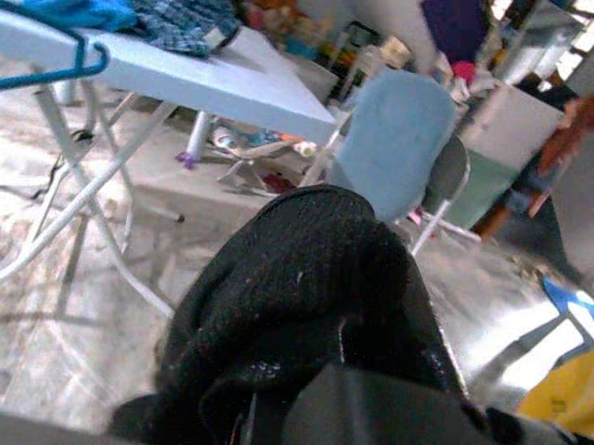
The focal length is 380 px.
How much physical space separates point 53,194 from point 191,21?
70.5 cm

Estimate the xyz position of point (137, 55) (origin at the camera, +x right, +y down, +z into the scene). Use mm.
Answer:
(-226, -234, 532)

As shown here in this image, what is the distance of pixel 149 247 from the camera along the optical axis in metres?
1.247

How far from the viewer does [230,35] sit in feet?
2.363

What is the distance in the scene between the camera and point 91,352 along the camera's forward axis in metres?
0.902

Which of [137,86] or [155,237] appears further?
[155,237]

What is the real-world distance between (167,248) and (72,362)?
1.562 ft

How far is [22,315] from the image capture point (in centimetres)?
91.0

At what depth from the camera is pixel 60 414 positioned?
0.782 metres

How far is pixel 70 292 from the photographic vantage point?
100.5 cm

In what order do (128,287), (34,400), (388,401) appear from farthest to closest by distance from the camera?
(128,287) → (34,400) → (388,401)

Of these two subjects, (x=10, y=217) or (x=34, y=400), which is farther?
(x=10, y=217)

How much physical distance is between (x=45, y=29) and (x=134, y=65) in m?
0.104

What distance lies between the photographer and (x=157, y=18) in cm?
61.3

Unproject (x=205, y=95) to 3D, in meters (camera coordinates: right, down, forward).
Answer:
(-0.134, -0.182, 0.555)

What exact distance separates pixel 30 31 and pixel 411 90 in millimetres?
957

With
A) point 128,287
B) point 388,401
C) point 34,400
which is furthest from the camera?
point 128,287

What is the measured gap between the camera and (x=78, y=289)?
1.022 m

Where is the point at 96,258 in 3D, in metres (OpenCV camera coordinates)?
(-0.603, 0.123, 1.129)

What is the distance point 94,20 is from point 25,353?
0.745 metres

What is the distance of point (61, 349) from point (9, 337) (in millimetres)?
113

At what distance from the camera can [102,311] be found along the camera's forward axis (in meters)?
0.998
